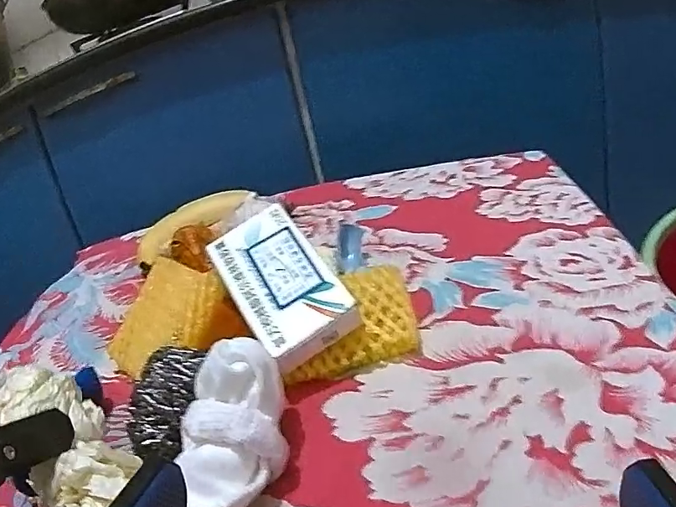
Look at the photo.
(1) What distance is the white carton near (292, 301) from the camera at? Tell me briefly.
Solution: The camera is separated from the white carton near (292, 301) by 25.1 centimetres.
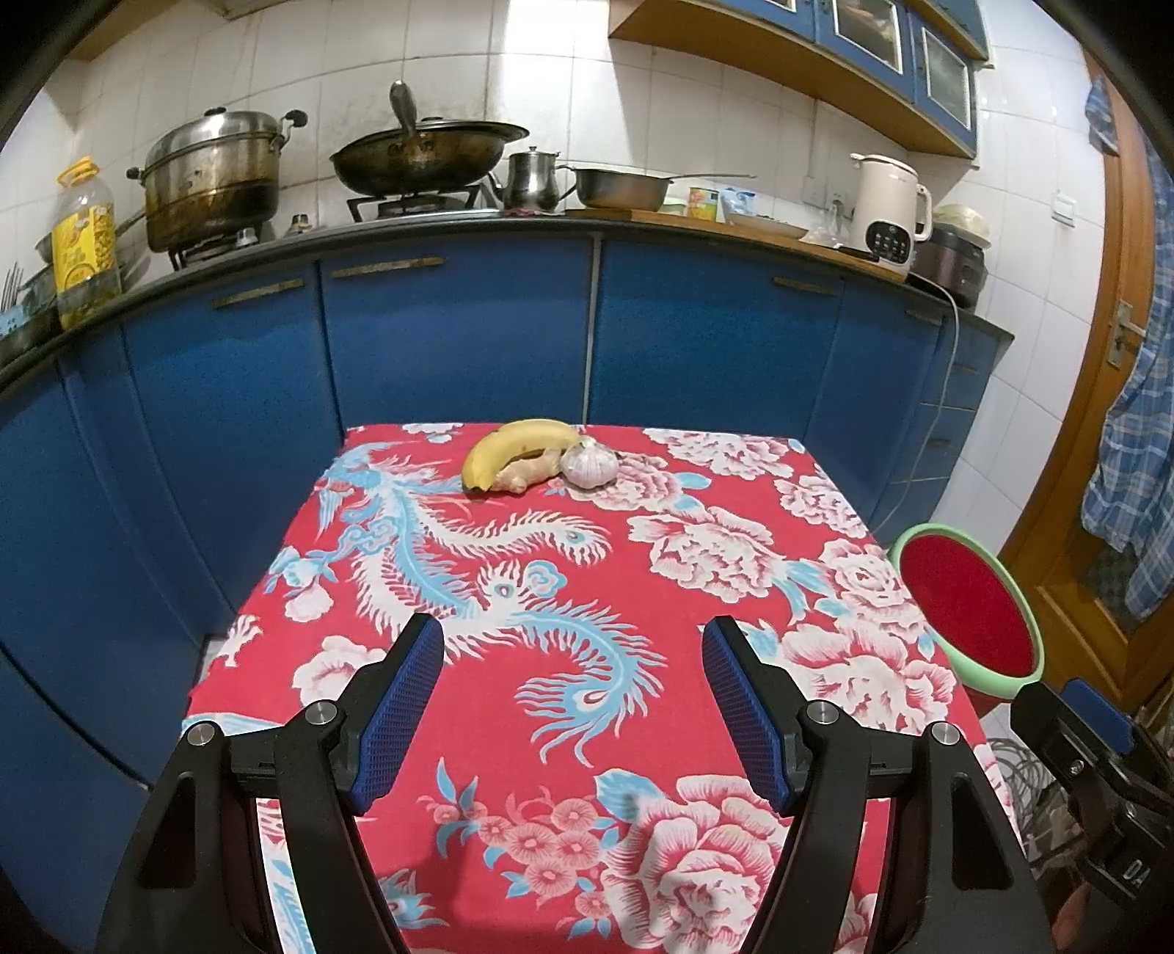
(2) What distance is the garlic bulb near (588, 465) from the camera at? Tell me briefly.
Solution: The camera is separated from the garlic bulb near (588, 465) by 41.8 centimetres.
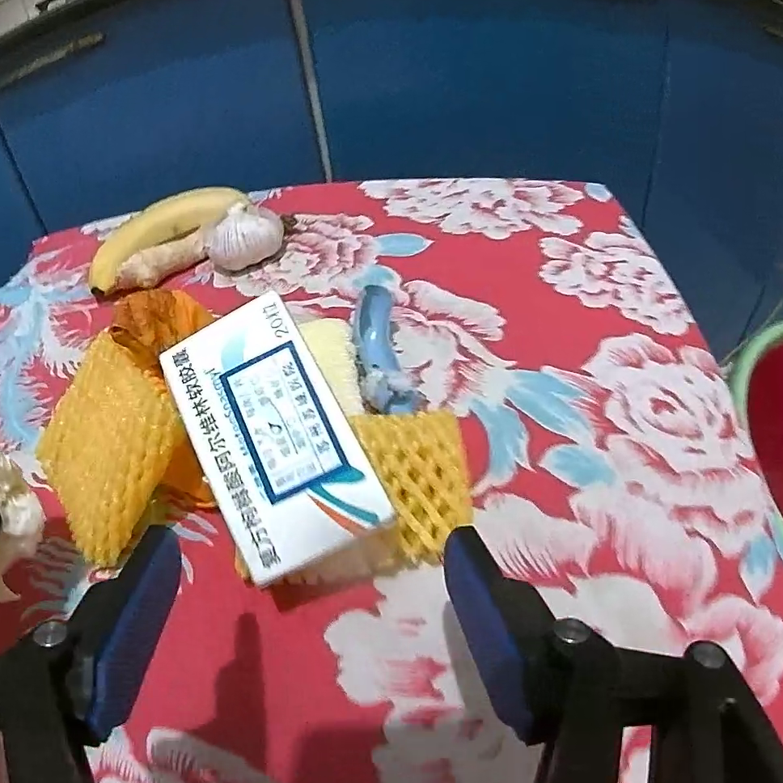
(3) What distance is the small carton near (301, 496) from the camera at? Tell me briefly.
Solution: The camera is separated from the small carton near (301, 496) by 15.2 centimetres.
